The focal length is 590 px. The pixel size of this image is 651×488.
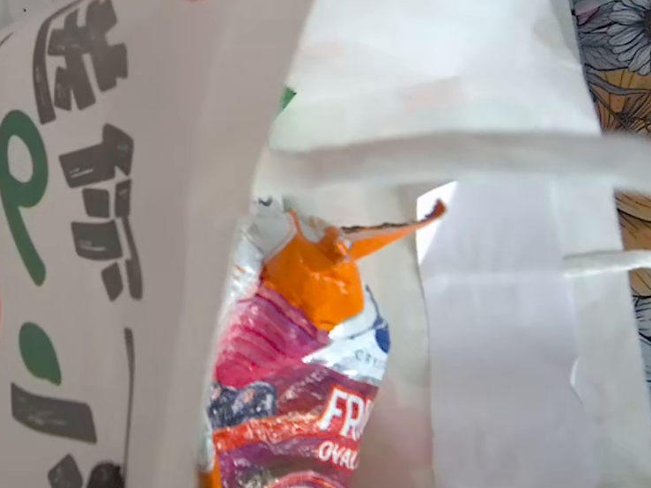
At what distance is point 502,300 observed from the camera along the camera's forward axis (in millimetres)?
247

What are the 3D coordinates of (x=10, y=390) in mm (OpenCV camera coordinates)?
(-55, 25, 99)

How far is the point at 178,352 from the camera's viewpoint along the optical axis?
3.02 inches

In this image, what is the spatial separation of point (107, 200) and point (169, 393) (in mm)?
29

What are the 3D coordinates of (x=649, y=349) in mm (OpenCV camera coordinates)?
(354, 106, 882)

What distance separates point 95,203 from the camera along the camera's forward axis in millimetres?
89

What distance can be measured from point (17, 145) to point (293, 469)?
104 mm

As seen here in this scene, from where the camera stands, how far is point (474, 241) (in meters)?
0.248

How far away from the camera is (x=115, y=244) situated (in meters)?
0.086

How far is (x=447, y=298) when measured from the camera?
9.90 inches

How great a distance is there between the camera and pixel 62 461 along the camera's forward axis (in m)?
0.091

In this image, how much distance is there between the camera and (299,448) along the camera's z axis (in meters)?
0.163

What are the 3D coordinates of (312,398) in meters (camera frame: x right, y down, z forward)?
(-0.005, 0.036, 0.164)

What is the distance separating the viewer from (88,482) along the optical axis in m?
0.086
